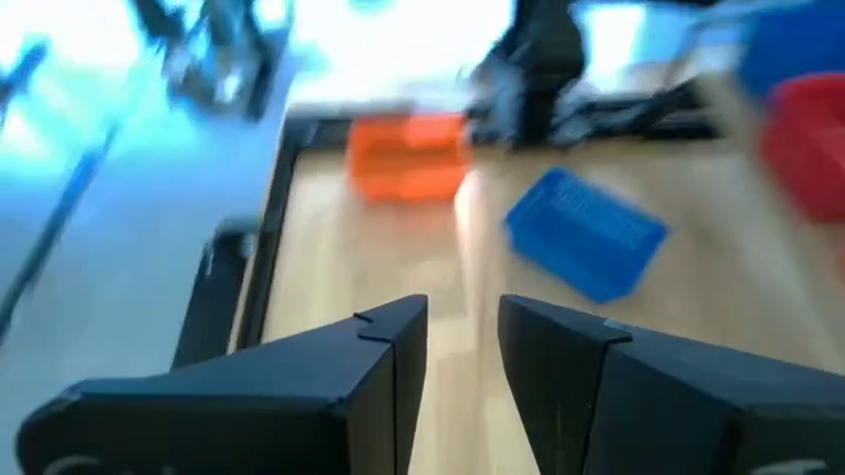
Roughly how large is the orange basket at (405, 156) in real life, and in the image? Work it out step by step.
Real span ≈ 16.4 cm
Opposite edges: (349, 160), (467, 156)
Apparent span = √((467 − 349)² + (160 − 156)²) = 118 px
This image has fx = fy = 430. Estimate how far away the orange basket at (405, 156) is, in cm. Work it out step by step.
Distance from the camera = focal length × real span / apparent span = 430 × 16.4 / 118 = 59.8 cm
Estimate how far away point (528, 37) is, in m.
0.53
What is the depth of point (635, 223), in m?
0.51
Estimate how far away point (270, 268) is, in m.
0.55
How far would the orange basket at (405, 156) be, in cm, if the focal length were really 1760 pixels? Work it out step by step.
Distance from the camera = focal length × real span / apparent span = 1760 × 16.4 / 118 = 244.6 cm
